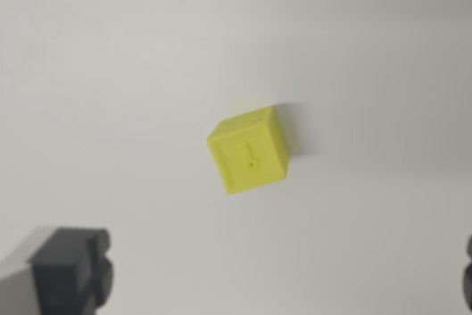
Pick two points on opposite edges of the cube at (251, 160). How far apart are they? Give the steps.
Physical size ≈ 6.7 cm
Edge pixels: (238, 116), (260, 186)
Size in the image = √((260 − 238)² + (186 − 116)²) = 73 px
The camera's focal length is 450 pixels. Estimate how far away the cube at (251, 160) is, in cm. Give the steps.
Depth = focal length × physical size / size in the image = 450 × 6.7 / 73 = 41.3 cm
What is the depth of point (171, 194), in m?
0.448
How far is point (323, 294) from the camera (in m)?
0.472
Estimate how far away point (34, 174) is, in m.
0.447
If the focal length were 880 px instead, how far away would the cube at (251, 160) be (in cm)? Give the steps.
Depth = focal length × physical size / size in the image = 880 × 6.7 / 73 = 80.8 cm
